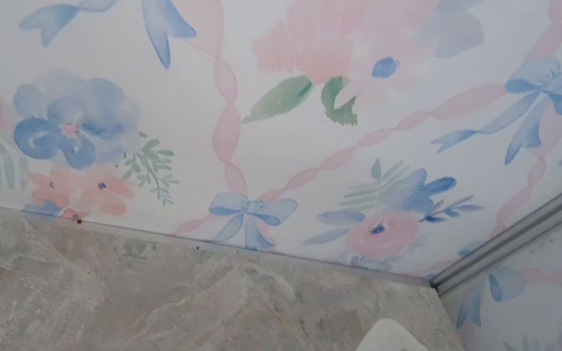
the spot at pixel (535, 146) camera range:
75 cm
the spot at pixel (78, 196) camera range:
56 cm
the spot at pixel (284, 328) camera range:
66 cm
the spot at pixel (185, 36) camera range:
46 cm
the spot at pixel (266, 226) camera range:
72 cm
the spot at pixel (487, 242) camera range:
92 cm
